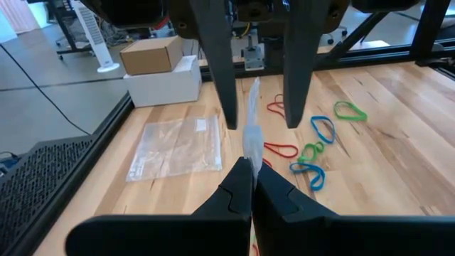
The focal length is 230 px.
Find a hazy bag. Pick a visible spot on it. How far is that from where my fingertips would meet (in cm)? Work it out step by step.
Where the fingertips would meet: pixel (250, 170), depth ≈ 11.0 cm
Hazy bag: pixel (179, 146), depth ≈ 42.3 cm
Forward = object depth - fingertip depth = 42.3 - 11.0 = 31.3 cm
Right of the fingertips ≈ -10.1 cm
Down from the fingertips ≈ 1.1 cm
Straight-line distance = sqrt(forward^2 + right^2 + down^2) = sqrt(31.3^2 + (-10.1)^2 + 1.1^2) = 32.9 cm
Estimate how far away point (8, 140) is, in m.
2.063
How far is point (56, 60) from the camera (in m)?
3.882
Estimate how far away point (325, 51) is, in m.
0.662
